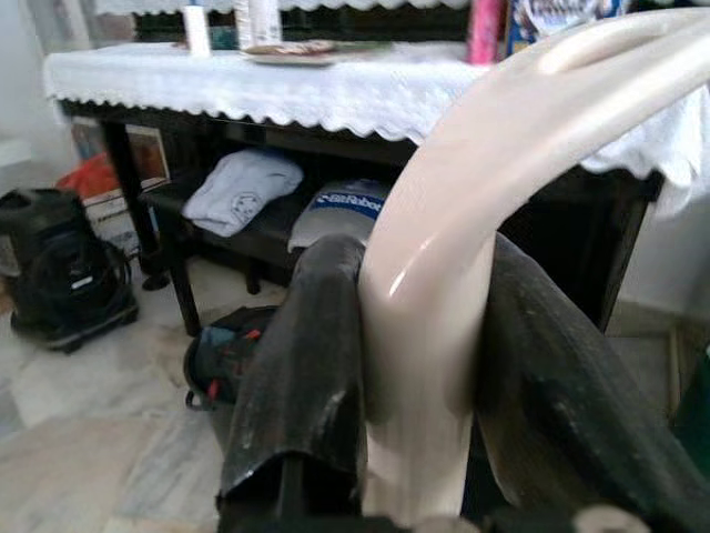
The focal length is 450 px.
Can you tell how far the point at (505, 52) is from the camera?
705 mm

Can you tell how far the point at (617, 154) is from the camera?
591 mm

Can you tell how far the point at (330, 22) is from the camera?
1049 mm

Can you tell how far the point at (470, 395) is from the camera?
74 mm

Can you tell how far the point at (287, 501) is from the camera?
71 mm

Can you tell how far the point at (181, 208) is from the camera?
1021 mm

